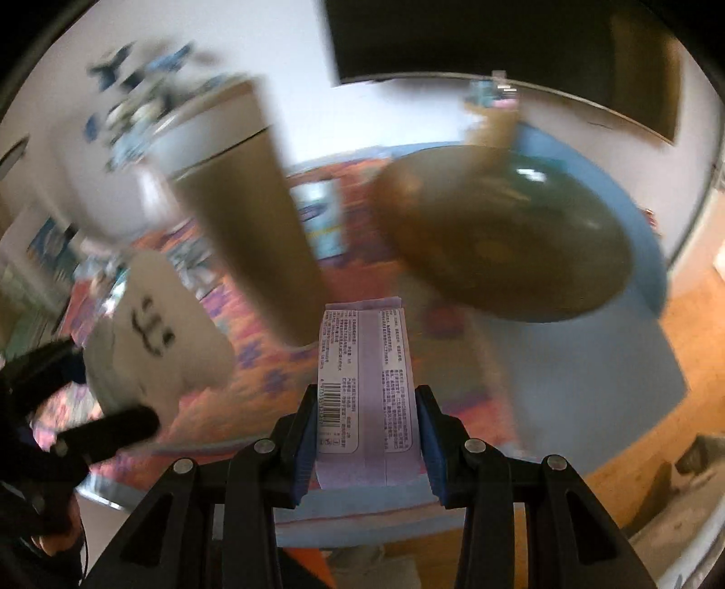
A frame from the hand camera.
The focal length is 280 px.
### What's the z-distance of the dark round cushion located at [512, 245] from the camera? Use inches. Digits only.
11

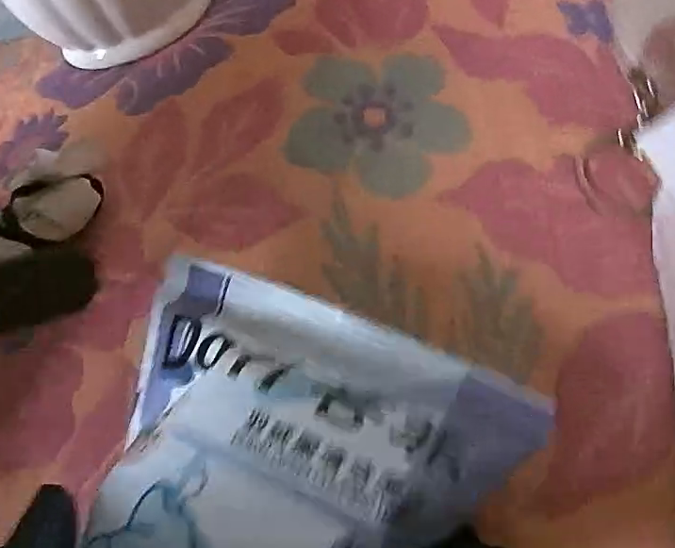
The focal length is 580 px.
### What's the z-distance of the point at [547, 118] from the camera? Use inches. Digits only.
7

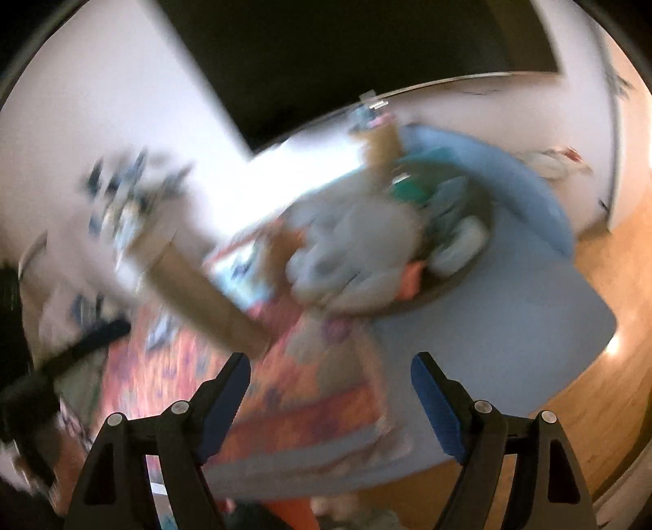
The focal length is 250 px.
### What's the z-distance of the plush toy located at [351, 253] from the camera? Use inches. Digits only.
9

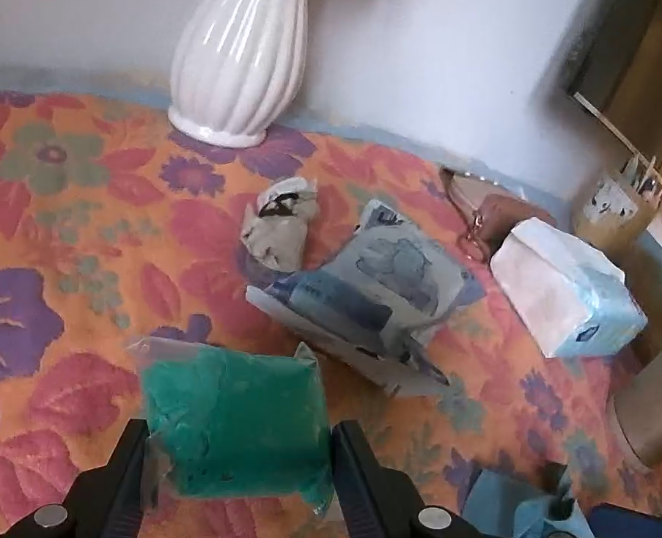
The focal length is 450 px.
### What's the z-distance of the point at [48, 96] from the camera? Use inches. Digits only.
10

